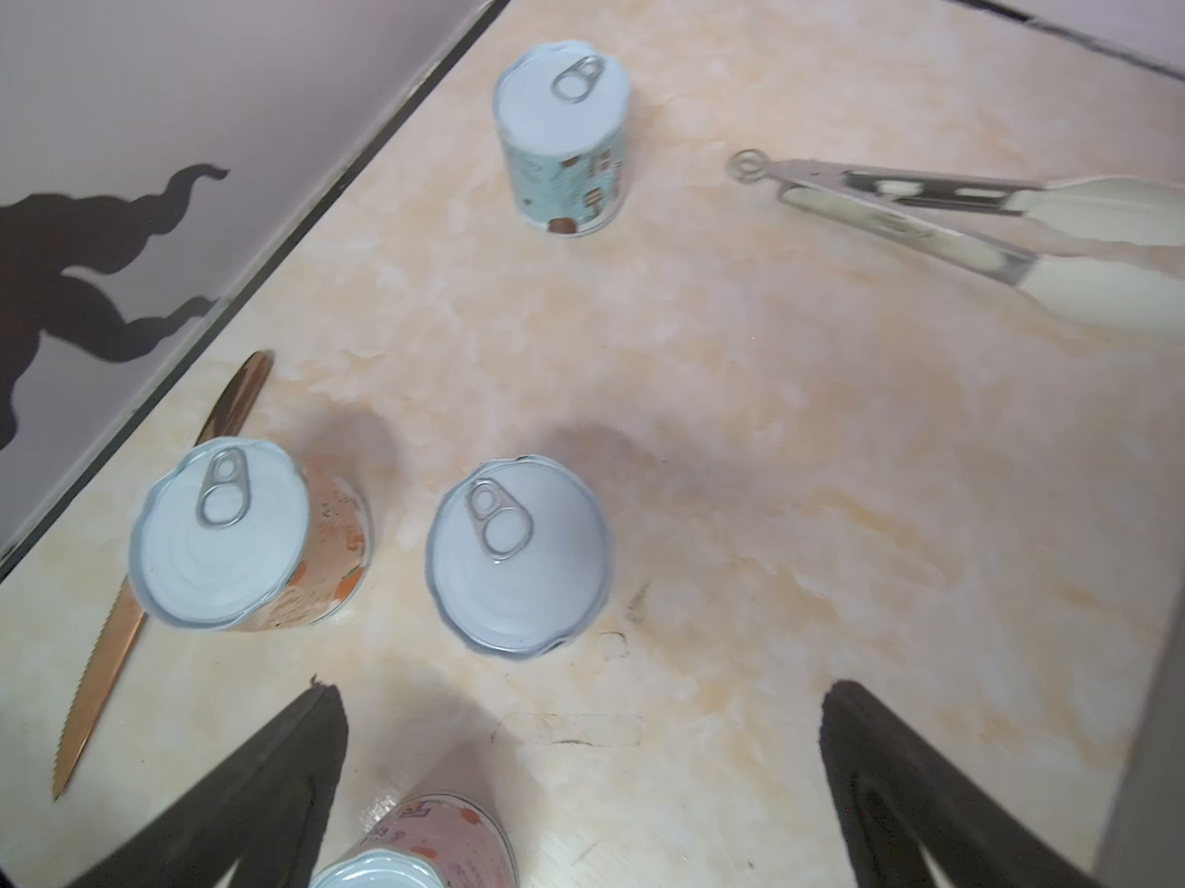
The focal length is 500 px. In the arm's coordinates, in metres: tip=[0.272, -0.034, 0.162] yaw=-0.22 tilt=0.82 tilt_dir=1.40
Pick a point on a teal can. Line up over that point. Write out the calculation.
Teal can: pixel (561, 95)
Going straight down, the gripper lands at: (590, 664)
Error right in the image ≈ -0.009 m
Error up in the image ≈ 0.265 m
Image right, in the arm's axes = (cos(yaw), sin(yaw)) = (cos(-0.22), sin(-0.22)) = (0.976, -0.218)
Image up, in the arm's axes = (-sin(yaw), cos(yaw)) = (0.218, 0.976)
Move = error right · image right + error up · image up = -0.009 · (0.976, -0.218) + 0.265 · (0.218, 0.976) = (0.049, 0.261) m
Goal = tip + move = (0.272, -0.034) + (0.049, 0.261) = (0.321, 0.227) m
Length of the move = √(0.049² + 0.261²) = 0.266 m
Lined up already (within 0.02 m)? 0.266 ≥ 0.02, so no
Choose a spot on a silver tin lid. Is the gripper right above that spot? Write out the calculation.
Silver tin lid: pixel (520, 542)
Going straight down, the gripper lands at: (590, 664)
Error right in the image ≈ -0.026 m
Error up in the image ≈ 0.046 m
Image right, in the arm's axes = (cos(yaw), sin(yaw)) = (cos(-0.22), sin(-0.22)) = (0.976, -0.218)
Image up, in the arm's axes = (-sin(yaw), cos(yaw)) = (0.218, 0.976)
Move = error right · image right + error up · image up = -0.026 · (0.976, -0.218) + 0.046 · (0.218, 0.976) = (-0.015, 0.051) m
Goal = tip + move = (0.272, -0.034) + (-0.015, 0.051) = (0.257, 0.017) m
Length of the move = √((-0.015)² + 0.051²) = 0.053 m
Lined up (within 0.02 m)? 0.053 ≥ 0.02, so no
